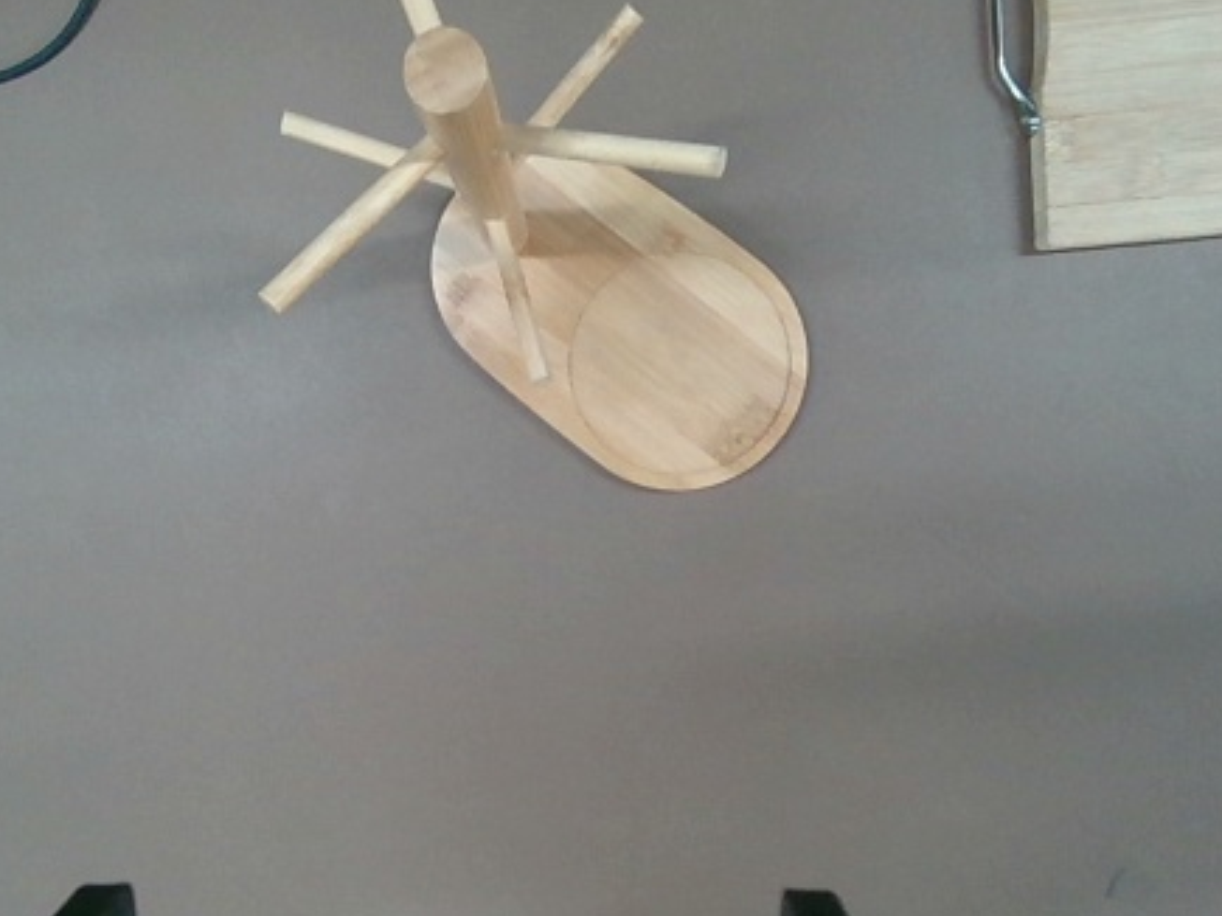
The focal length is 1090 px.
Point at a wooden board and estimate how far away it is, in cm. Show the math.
Location: (675, 352)
Opposite edges: (542, 416), (697, 217)
Size in pixels = √((697 - 542)² + (416 - 217)²) = 252 px
Actual size ≈ 13.4 cm
Distance from the camera = focal length × actual size / size in pixels = 1090 × 13.4 / 252 = 58.0 cm
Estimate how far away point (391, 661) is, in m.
0.622
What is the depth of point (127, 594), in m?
0.623
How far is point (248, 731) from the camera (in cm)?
62.9
